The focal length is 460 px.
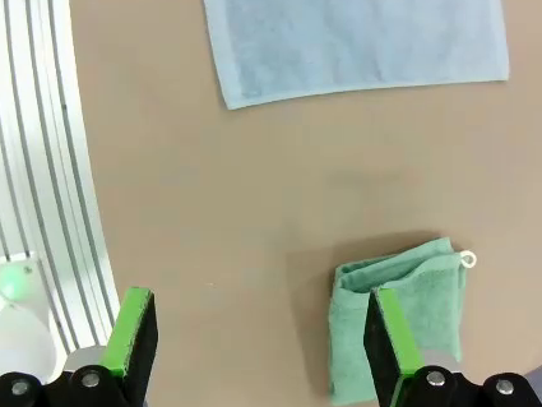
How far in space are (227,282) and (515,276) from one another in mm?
386

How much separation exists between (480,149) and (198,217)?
1.088ft

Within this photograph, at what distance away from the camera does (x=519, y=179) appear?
0.530 metres

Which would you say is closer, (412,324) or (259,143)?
(259,143)

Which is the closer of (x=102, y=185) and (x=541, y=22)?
(x=102, y=185)

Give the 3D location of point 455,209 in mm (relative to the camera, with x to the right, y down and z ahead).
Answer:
(217, 9, 514)

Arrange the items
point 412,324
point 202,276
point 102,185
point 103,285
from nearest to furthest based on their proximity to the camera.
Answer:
1. point 102,185
2. point 202,276
3. point 412,324
4. point 103,285

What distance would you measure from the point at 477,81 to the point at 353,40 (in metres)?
0.163

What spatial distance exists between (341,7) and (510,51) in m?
0.230

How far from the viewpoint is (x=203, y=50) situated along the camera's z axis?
0.417 m

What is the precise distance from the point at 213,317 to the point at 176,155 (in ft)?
0.565

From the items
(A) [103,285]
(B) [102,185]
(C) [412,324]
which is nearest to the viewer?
(B) [102,185]

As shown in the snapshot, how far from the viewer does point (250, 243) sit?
0.465 meters

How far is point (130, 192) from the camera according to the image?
42.7 cm

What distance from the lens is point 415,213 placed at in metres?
0.501

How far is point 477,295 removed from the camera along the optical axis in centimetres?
55.0

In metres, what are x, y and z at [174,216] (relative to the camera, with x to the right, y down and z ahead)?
(-0.094, 0.013, 0.442)

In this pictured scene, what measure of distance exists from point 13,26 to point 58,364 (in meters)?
0.453

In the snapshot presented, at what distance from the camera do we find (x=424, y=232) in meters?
0.510

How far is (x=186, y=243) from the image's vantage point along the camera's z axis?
45.0 cm

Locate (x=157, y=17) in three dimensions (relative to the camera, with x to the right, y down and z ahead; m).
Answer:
(-0.106, -0.174, 0.400)

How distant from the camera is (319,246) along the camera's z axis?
0.483 metres

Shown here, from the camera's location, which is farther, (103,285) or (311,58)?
(103,285)
